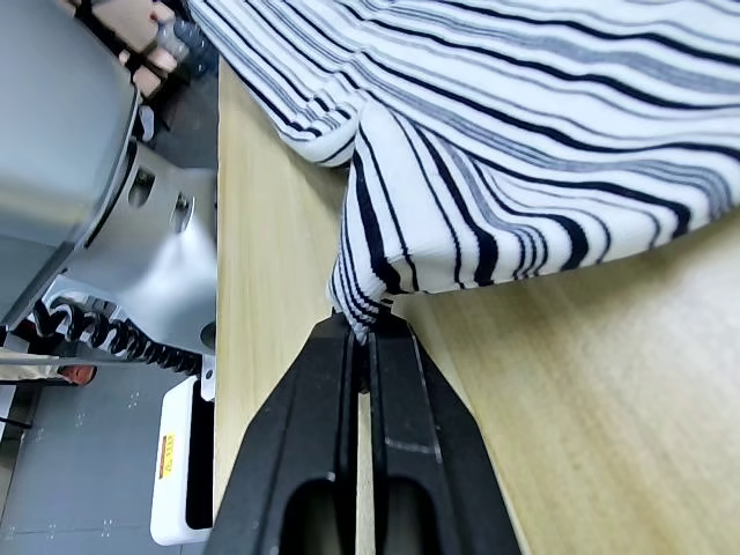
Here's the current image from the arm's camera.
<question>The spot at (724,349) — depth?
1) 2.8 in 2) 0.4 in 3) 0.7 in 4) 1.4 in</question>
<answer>1)</answer>
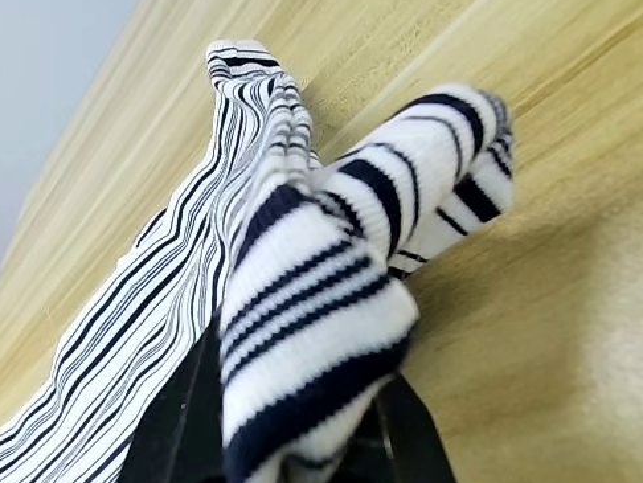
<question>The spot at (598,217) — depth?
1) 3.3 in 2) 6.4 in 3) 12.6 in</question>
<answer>1)</answer>
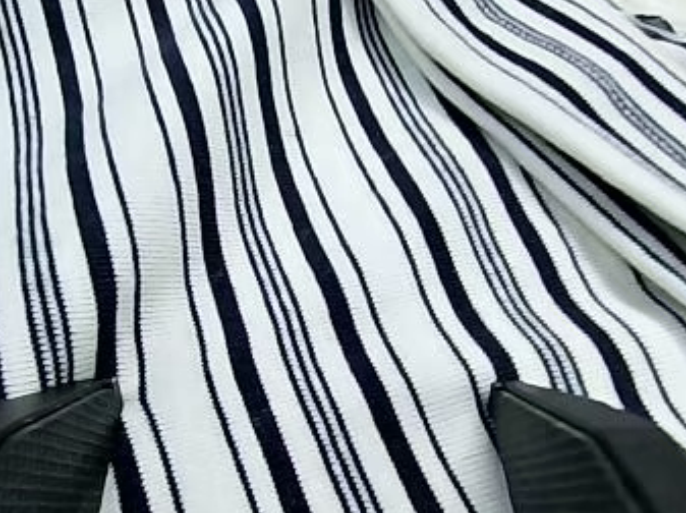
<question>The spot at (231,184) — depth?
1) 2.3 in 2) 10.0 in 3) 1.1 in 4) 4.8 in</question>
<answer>4)</answer>
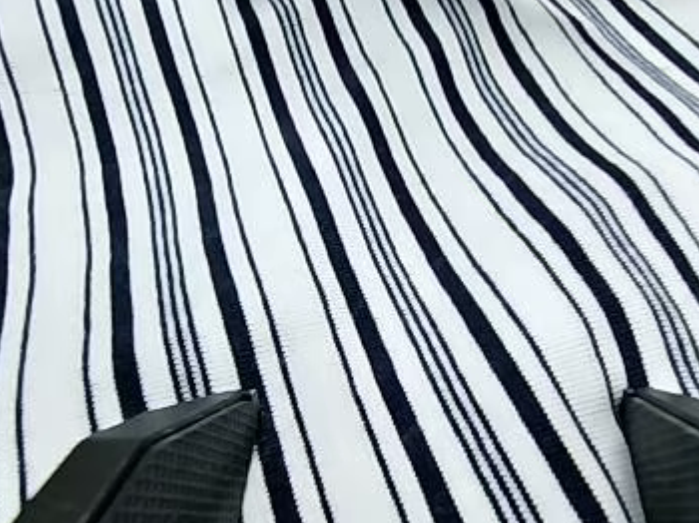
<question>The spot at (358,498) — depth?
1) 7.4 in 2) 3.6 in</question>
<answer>2)</answer>
